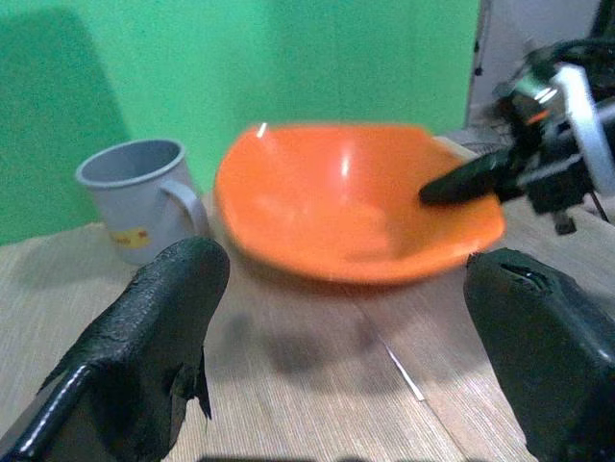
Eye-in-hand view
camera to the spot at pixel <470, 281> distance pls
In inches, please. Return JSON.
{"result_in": 3.9}
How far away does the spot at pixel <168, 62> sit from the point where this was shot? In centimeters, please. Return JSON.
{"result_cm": 34.5}
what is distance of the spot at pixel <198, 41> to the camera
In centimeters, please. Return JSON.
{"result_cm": 34.5}
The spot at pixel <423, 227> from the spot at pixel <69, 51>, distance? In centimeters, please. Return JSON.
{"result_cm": 31.6}
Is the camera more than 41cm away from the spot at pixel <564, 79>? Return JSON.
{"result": false}
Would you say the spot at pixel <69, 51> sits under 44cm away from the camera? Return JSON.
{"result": true}
